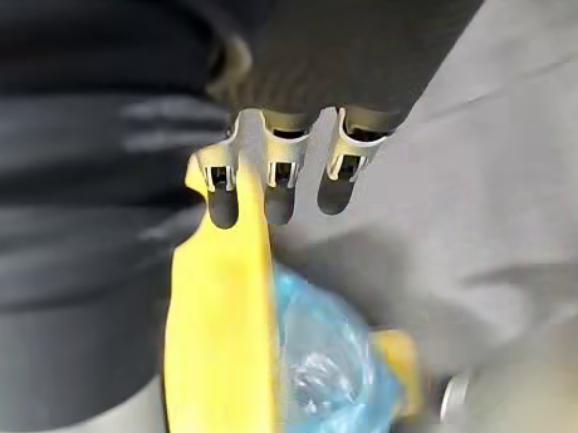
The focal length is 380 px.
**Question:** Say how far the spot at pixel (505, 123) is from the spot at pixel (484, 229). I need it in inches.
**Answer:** The distance is about 6.4 in.

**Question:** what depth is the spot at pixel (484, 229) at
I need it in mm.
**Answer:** It's about 565 mm away.

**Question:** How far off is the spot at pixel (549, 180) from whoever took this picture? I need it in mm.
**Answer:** The camera is 544 mm from the spot at pixel (549, 180).

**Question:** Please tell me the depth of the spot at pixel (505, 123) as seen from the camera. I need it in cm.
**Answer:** Depth: 59.6 cm.

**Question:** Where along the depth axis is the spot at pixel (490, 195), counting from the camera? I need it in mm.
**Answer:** Roughly 575 mm.

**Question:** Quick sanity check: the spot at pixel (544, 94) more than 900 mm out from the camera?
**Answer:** no

